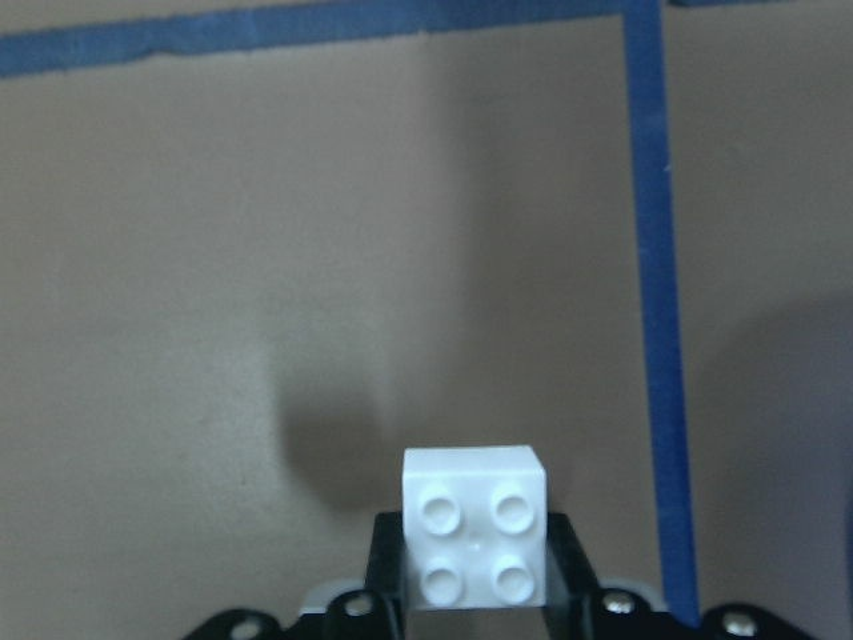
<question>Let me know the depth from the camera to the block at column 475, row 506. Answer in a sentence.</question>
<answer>The distance between the lens and the block at column 475, row 506 is 14.0 centimeters.</answer>
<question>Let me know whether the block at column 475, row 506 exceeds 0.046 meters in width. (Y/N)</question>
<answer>N</answer>
